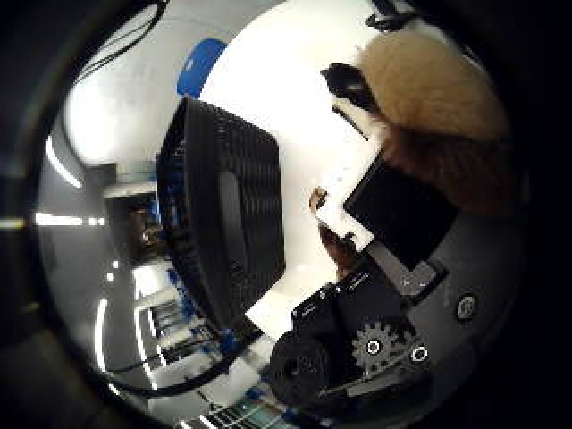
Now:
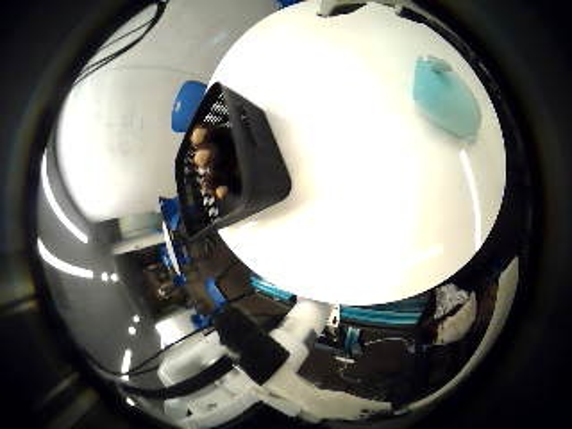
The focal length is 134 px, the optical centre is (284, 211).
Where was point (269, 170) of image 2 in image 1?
[256, 289]
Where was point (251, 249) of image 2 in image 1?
hidden
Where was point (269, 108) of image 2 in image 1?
[287, 147]
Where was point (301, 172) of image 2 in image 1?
[299, 272]
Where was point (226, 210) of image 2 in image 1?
hidden
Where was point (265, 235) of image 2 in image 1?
hidden
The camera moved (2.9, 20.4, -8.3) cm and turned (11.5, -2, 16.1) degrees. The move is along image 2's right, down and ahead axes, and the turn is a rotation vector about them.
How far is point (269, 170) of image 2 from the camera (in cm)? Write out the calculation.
In image 1: (256, 289)
Lens distortion: too large to triangulate
Estimated depth ~ 21.6 cm
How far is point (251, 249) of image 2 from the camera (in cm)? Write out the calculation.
In image 1: hidden, so can't triangulate
Estimated depth ~ 39.5 cm
